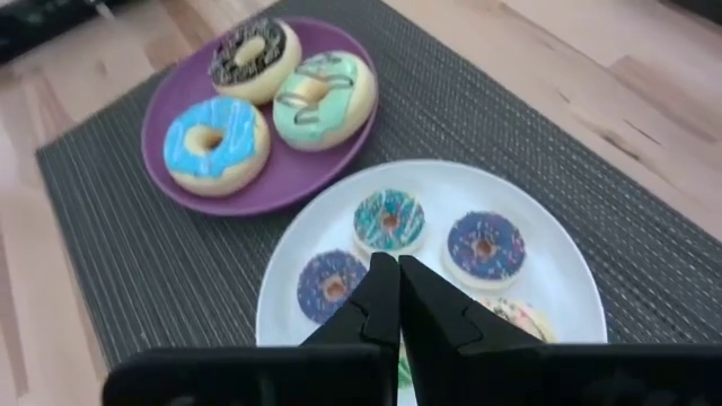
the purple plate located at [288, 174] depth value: 28.1 cm.
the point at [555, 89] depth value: 29.0 cm.
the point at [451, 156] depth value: 27.7 cm.
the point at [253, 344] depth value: 23.8 cm.
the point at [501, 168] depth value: 26.7 cm.
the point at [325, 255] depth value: 23.6 cm.
